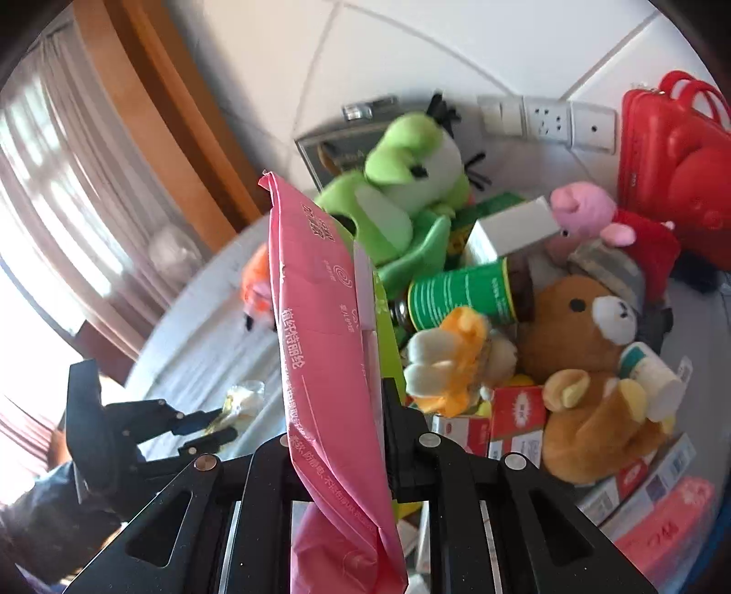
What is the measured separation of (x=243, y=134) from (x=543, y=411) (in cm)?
89.2

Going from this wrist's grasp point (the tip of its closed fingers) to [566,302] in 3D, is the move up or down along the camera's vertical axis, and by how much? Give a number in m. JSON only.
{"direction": "up", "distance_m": 0.043}

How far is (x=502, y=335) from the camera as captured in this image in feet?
0.635

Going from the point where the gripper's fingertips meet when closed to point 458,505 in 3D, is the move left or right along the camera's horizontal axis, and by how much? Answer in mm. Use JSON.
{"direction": "right", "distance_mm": 22}

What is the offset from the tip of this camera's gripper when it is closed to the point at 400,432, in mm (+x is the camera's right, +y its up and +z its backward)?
(12, -2, 45)

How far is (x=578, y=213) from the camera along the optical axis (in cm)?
23.4

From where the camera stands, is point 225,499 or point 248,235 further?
point 248,235

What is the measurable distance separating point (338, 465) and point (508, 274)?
17.0cm

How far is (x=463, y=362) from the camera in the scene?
16.8cm

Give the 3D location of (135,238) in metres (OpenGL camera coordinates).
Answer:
(-1.151, 0.373, -1.069)

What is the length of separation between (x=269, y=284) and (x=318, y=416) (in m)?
0.328

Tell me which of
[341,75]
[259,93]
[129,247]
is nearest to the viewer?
[341,75]

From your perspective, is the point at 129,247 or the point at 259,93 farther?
the point at 129,247

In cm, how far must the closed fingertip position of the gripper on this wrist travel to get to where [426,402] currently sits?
7.5

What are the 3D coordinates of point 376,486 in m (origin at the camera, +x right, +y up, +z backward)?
(0.004, -0.046, -0.064)

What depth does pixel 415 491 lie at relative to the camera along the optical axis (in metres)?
0.067

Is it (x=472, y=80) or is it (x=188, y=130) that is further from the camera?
(x=188, y=130)

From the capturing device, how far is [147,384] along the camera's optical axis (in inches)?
17.43

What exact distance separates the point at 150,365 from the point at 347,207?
0.535m

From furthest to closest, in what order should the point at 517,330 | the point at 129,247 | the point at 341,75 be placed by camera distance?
the point at 129,247, the point at 341,75, the point at 517,330

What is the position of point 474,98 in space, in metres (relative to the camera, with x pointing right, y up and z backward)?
(0.196, 0.366, -0.352)

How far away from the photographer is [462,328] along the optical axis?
0.558ft

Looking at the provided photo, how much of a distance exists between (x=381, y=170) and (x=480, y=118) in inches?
11.62

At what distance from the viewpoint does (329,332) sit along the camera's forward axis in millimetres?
80

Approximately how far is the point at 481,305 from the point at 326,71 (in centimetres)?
56.1

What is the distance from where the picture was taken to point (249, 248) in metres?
0.619

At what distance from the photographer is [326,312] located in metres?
0.082
